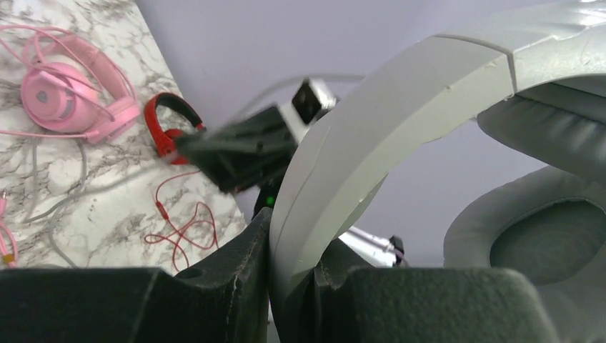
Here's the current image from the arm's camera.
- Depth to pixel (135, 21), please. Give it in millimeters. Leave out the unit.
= 761
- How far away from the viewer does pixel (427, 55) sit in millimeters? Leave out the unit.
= 77
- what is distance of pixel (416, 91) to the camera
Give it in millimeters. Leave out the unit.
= 72
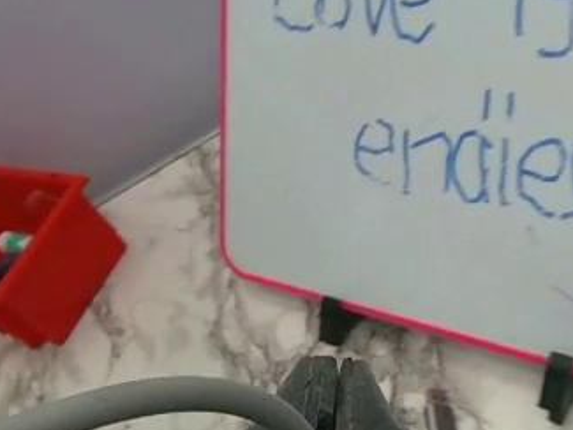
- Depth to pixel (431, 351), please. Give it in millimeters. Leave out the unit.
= 464
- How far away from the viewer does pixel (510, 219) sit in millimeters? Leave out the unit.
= 401
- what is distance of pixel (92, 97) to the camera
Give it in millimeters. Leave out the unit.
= 720
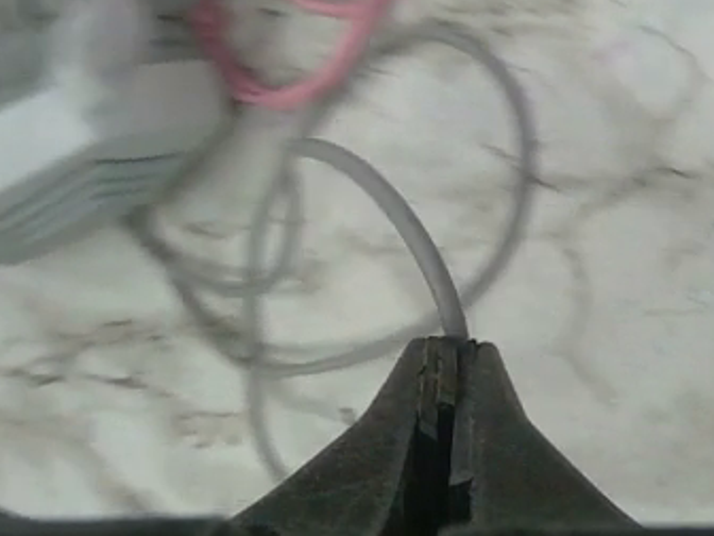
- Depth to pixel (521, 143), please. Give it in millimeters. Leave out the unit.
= 281
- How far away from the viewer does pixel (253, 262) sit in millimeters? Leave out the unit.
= 341
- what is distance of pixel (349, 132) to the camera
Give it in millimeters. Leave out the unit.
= 311
